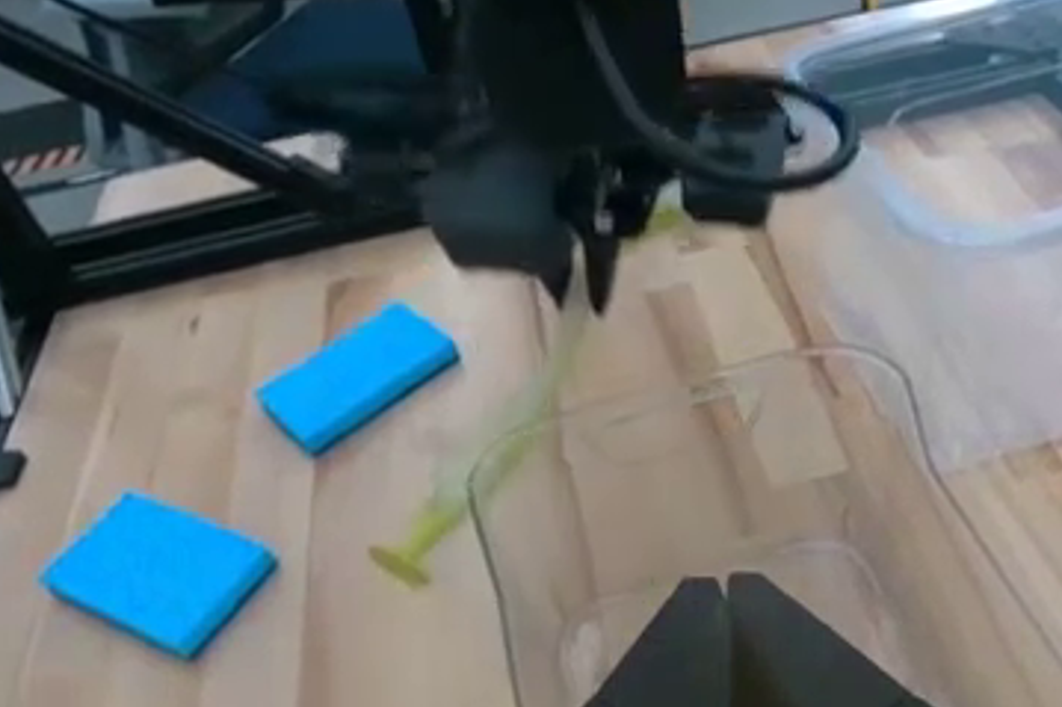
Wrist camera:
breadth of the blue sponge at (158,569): 67 millimeters.
